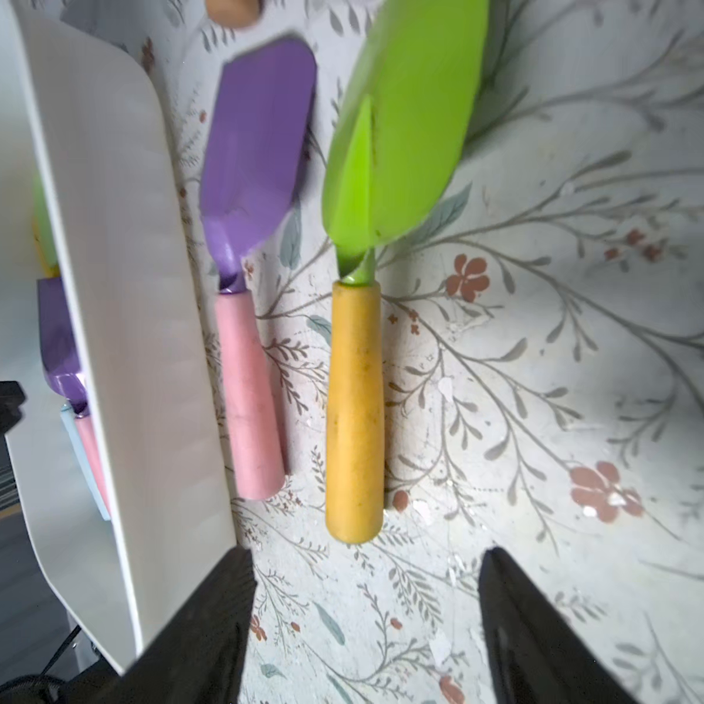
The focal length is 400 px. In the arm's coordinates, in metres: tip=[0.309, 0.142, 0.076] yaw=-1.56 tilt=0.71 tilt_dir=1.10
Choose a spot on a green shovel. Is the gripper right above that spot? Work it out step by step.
Green shovel: at (355, 397)
Going straight down, the gripper lands at: (480, 469)
Error right in the picture ≈ -0.038 m
Error up in the picture ≈ 0.025 m
Picture right, in the arm's axes = (cos(yaw), sin(yaw)) = (cos(-1.56), sin(-1.56)) = (0.011, -1.000)
Picture up, in the arm's axes = (-sin(yaw), cos(yaw)) = (1.000, 0.011)
Move = error right × picture right + error up × picture up = -0.038 × (0.011, -1.000) + 0.025 × (1.000, 0.011) = (0.025, 0.038) m
Goal = tip + move = (0.309, 0.142) + (0.025, 0.038) = (0.334, 0.180) m
Distance to move = √(0.025² + 0.038²) = 0.045 m
Lined up (within 0.02 m)? 0.045 ≥ 0.02, so no
